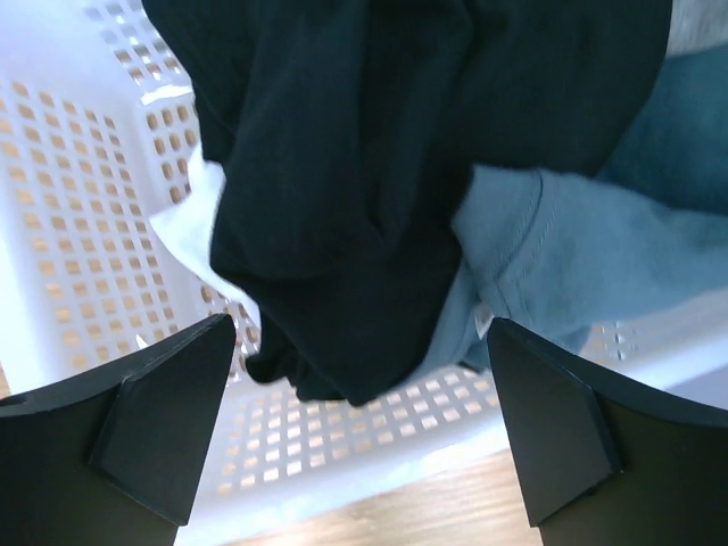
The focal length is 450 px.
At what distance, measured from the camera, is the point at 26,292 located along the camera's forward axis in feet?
0.562

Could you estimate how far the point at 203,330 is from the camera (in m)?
0.124

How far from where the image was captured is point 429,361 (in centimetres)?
20.7

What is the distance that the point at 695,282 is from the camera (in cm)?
16.5

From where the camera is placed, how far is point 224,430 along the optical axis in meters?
0.228

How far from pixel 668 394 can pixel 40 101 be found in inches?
10.16

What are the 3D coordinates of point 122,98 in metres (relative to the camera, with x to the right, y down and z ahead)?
(-0.140, -0.100, 0.254)

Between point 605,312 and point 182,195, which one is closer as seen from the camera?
point 605,312

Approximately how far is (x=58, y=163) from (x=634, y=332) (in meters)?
0.280

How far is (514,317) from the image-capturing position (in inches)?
7.04

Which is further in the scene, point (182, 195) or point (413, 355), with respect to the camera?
point (182, 195)

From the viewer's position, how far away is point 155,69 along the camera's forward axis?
25.5 cm

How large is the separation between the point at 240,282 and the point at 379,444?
0.303ft

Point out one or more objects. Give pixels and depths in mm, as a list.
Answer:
- blue-grey garment (592,250): 169 mm
- white latticed basket (68,228): 199 mm

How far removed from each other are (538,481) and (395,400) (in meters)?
0.114

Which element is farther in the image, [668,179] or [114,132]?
[114,132]

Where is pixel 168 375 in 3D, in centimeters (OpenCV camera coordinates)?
(-4.5, 2.4, 10.2)

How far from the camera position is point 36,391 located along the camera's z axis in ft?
0.268
